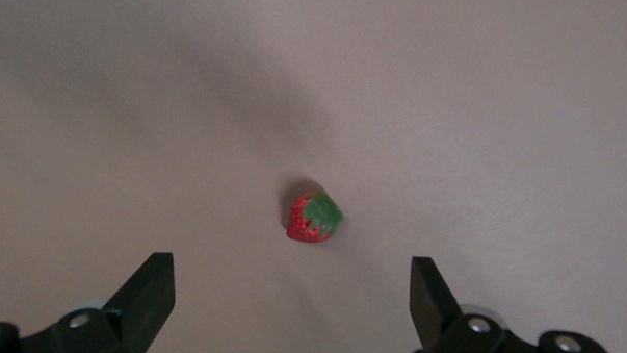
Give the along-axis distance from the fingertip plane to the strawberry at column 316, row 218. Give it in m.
Approximately 0.089 m.
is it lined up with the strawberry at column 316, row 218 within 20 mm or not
yes
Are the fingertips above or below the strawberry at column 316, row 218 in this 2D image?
Below.
